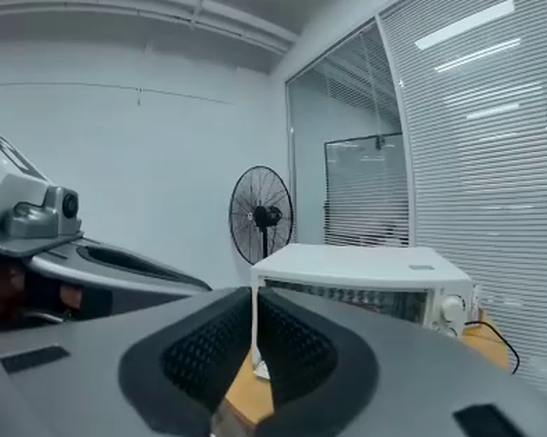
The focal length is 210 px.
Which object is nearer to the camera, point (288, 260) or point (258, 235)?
point (288, 260)

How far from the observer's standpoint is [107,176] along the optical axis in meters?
1.296

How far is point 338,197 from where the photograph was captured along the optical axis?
146.7 cm

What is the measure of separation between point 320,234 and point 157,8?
87.39 inches

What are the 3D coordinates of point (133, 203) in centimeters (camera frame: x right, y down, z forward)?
(-107.8, -8.7, 141.8)

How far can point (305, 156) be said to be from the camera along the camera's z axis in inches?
67.64

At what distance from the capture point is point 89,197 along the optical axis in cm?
123.9

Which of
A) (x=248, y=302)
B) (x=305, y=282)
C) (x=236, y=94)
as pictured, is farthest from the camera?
(x=236, y=94)

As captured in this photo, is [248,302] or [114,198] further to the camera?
[114,198]

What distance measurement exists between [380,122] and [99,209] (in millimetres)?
2042

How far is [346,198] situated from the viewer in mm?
1403

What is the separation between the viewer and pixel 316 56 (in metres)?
1.380

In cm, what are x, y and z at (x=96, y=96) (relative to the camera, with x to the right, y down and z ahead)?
(-142.9, -94.6, 116.5)

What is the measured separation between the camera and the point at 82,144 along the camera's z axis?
116.8cm

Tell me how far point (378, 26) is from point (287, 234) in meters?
1.649

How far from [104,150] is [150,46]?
1.060m

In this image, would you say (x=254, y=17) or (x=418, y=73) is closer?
(x=418, y=73)

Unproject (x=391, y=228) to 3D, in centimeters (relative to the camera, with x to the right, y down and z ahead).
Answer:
(68.0, 7.3, 114.5)

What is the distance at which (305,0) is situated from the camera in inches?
53.06

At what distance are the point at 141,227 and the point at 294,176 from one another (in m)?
1.352

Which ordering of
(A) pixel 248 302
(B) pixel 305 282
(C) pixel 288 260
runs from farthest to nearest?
(C) pixel 288 260, (B) pixel 305 282, (A) pixel 248 302

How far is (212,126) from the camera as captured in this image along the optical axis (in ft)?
5.560

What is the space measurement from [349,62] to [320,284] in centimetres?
151.6
